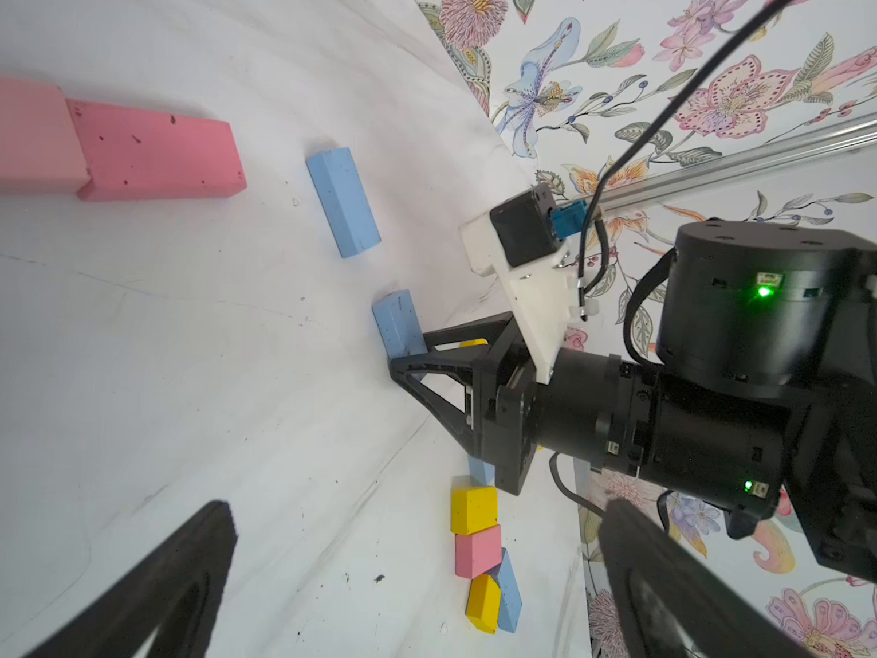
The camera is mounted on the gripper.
Prompt: If the long pink block at pixel (154, 155) were pushed sideways until it fit snugly against the yellow block at pixel (483, 606), which way would it travel in the photo, right or left?
Response: right

Prompt: To pan the camera from the small blue block at pixel (502, 573) toward the long pink block at pixel (154, 155), which way should it turn, left or right?
Response: left

Prompt: If this picture were rotated 90 degrees clockwise, which of the long pink block at pixel (154, 155) or the small blue block at pixel (502, 573) would be further left?
Response: the small blue block

Prompt: A laser rangefinder at the camera fires one pulse that strikes both the small blue block at pixel (502, 573) and the long pink block at pixel (154, 155). Does the reflection off the small blue block at pixel (502, 573) come back later?
Response: yes

Prompt: In a depth image where larger numbers mean farther from the camera, which would have the smaller value, the yellow block at pixel (483, 606) or the long pink block at pixel (154, 155)?
Response: the long pink block

